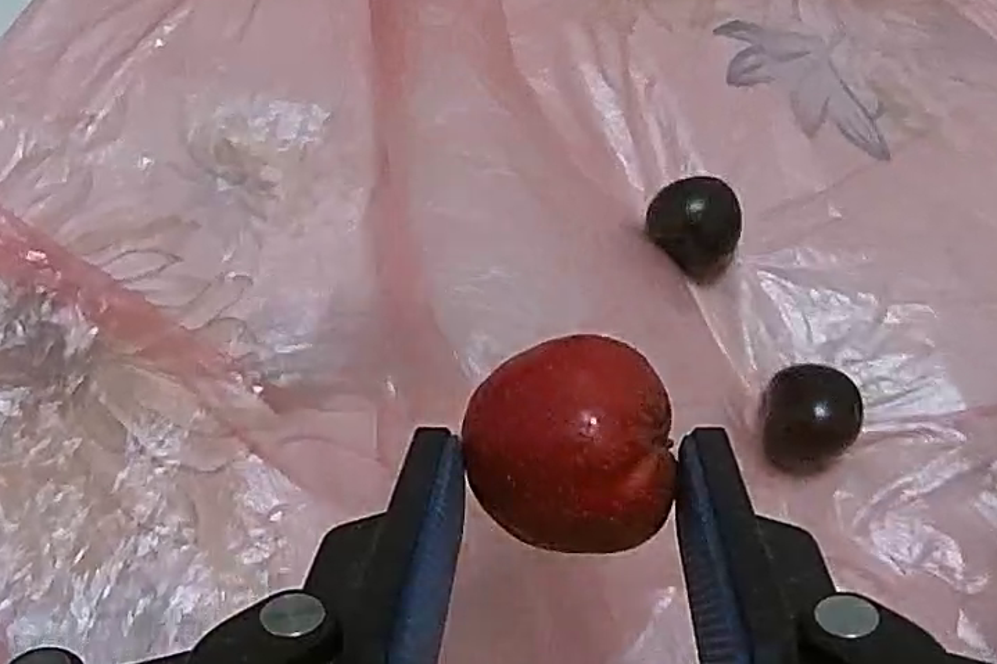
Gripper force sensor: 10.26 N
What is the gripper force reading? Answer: 10.26 N
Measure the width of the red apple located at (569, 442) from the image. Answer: 2.9 centimetres
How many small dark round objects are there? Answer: There are two small dark round objects.
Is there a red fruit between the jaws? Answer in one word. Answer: Yes
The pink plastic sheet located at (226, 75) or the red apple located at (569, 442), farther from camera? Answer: the pink plastic sheet
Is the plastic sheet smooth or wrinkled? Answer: Wrinkled
